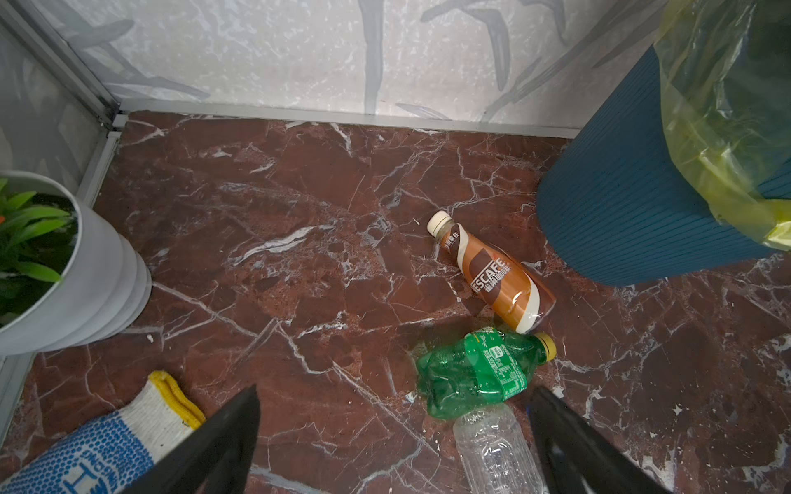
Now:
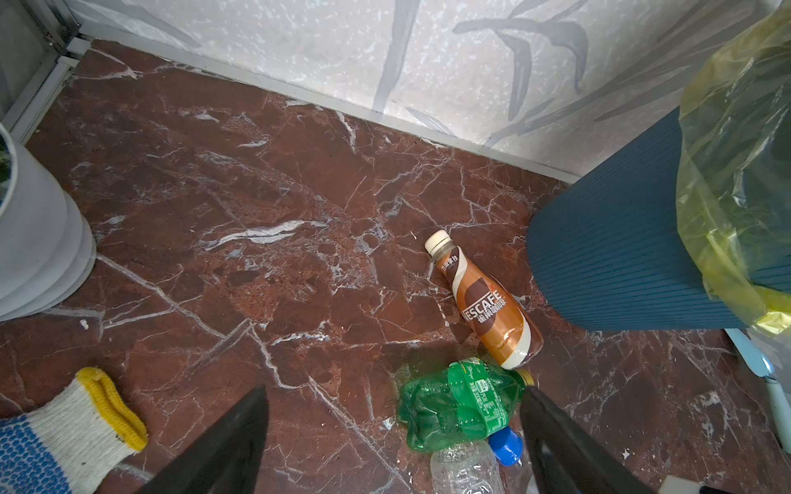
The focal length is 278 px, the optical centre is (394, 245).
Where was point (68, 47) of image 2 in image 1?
[113, 123]
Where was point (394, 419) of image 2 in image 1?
[415, 392]
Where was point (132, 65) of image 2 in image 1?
[160, 125]
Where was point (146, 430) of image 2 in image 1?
[205, 417]
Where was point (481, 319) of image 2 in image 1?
[488, 288]
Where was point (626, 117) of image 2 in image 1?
[627, 56]
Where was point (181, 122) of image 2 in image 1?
[202, 162]
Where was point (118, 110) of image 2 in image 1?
[153, 165]
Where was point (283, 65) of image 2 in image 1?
[279, 94]
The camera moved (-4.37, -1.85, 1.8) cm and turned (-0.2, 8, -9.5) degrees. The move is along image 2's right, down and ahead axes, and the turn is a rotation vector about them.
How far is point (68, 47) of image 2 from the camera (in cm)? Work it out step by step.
Match in image 1: (113, 123)
Lens distortion: small, but non-square pixels can throw off triangulation
Estimated depth: about 32.0 cm
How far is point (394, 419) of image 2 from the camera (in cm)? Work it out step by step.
Match in image 1: (415, 392)
Lens distortion: small, but non-square pixels can throw off triangulation
Estimated depth: about 28.7 cm
